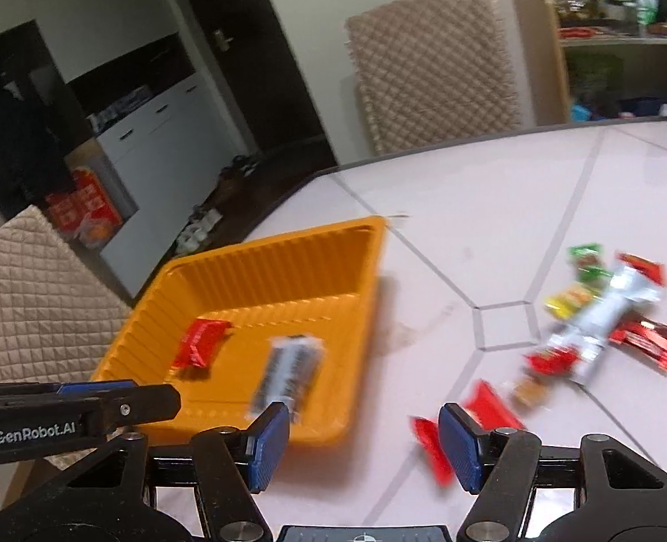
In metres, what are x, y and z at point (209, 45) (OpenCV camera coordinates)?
(-0.971, -1.747, 2.801)

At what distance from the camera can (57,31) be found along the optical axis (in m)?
1.619

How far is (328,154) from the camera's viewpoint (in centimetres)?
275.2

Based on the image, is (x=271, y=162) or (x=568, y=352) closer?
(x=568, y=352)

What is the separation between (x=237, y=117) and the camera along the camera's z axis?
3104 mm

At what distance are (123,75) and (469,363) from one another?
2728 millimetres

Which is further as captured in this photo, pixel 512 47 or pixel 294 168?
pixel 294 168

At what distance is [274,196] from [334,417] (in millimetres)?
2448

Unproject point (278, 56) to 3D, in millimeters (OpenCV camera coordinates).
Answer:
(-421, -1564, 2756)

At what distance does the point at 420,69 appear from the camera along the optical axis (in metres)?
1.054

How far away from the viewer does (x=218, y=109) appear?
299.5cm

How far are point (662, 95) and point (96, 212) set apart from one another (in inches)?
104.39

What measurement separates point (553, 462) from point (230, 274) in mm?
400

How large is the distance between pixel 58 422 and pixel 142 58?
2916 millimetres

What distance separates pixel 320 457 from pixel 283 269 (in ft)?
0.637

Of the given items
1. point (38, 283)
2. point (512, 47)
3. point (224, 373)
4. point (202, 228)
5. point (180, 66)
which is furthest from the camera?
point (180, 66)

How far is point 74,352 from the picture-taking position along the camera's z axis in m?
0.805

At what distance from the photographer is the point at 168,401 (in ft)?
0.633

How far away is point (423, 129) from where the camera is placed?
3.779 feet

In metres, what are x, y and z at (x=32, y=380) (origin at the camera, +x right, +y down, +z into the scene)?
(-0.653, 0.213, 0.707)

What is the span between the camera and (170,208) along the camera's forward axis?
95.73 inches

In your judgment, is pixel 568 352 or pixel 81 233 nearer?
pixel 568 352

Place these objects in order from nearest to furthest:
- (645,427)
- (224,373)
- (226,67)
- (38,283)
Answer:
(645,427) → (224,373) → (38,283) → (226,67)
